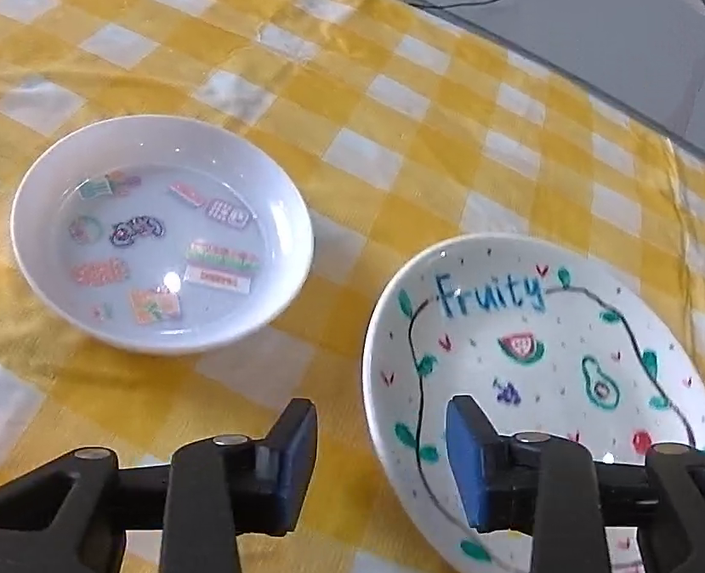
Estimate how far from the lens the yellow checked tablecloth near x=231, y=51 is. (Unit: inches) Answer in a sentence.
The camera is separated from the yellow checked tablecloth near x=231, y=51 by 11 inches.

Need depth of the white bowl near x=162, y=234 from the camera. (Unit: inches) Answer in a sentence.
Along the camera's viewing axis, the white bowl near x=162, y=234 is 8 inches out.

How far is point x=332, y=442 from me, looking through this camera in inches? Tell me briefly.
The photo places point x=332, y=442 at a depth of 7 inches.

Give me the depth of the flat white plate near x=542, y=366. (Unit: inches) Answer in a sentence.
From the lens, the flat white plate near x=542, y=366 is about 8 inches away.

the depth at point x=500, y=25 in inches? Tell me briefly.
The distance between the lens and point x=500, y=25 is 50 inches.

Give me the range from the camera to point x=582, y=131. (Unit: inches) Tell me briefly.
The camera sees point x=582, y=131 at a depth of 13 inches.

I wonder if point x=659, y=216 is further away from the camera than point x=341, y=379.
yes

